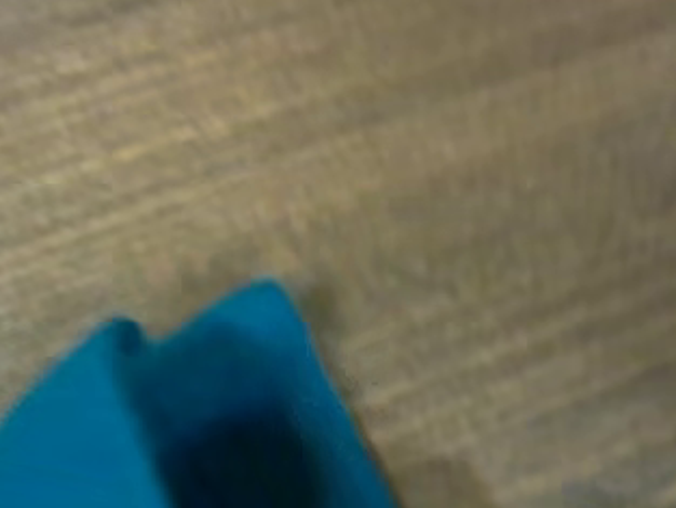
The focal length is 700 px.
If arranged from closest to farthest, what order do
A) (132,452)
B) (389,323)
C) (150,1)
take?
1. (132,452)
2. (389,323)
3. (150,1)

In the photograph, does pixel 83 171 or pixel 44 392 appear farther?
pixel 83 171

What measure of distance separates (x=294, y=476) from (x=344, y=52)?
0.08 metres

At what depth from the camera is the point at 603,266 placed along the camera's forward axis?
5.13 inches

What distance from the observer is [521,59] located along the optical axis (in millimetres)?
148

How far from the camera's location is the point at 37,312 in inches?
4.35

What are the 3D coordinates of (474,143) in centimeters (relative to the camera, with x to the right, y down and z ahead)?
(2.5, -2.1, 13.8)

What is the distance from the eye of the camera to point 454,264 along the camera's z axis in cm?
12.6

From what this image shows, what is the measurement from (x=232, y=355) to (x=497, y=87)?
0.08m

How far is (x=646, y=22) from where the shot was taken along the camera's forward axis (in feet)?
0.52

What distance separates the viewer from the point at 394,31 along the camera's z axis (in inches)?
5.79

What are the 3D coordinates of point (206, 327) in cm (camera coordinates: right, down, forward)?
(-2.2, 1.2, 11.2)

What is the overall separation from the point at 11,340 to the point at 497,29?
11.3 centimetres

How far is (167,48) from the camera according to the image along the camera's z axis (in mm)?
137

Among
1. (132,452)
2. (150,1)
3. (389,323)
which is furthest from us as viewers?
(150,1)

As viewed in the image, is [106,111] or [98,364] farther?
[106,111]

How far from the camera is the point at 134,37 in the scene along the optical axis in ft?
0.45

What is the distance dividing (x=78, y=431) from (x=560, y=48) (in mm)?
119

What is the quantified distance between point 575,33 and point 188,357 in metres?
0.10

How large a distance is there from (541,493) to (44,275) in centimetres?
8.7

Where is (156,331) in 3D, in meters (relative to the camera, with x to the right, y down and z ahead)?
(-0.030, 0.013, 0.112)

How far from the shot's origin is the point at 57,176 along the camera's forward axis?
0.12 meters
